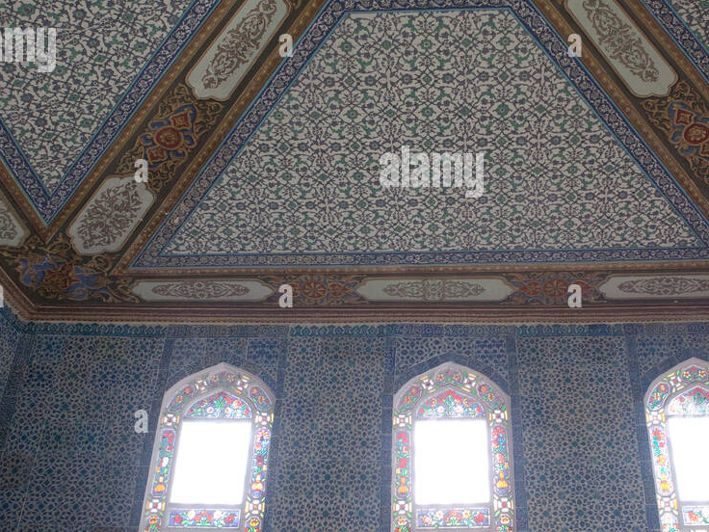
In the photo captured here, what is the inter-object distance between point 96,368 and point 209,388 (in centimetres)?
84

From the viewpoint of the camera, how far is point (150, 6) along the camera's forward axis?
15.4ft

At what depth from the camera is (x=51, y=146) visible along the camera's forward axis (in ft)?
17.2

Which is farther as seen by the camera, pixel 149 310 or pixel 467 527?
pixel 149 310

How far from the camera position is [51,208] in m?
5.64

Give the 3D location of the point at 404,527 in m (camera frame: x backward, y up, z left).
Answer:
(-5.49, -1.75, -0.34)

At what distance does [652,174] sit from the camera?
5292 mm

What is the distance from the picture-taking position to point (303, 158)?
18.1ft

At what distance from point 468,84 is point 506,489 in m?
2.76

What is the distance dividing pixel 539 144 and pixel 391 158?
102 cm

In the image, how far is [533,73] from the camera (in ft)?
16.3

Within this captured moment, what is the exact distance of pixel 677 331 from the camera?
5.93 metres

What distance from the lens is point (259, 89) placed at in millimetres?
5198

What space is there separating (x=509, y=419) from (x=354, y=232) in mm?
1757

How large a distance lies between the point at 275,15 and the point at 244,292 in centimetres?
225

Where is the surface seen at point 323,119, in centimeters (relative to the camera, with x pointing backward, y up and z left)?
(-531, 97, 20)

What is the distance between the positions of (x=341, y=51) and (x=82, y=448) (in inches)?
130

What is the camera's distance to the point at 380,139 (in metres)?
5.38

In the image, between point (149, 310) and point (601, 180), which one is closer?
point (601, 180)

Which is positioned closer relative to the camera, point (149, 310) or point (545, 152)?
point (545, 152)

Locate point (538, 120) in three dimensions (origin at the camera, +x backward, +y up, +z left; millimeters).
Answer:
(-5155, 956, -1211)
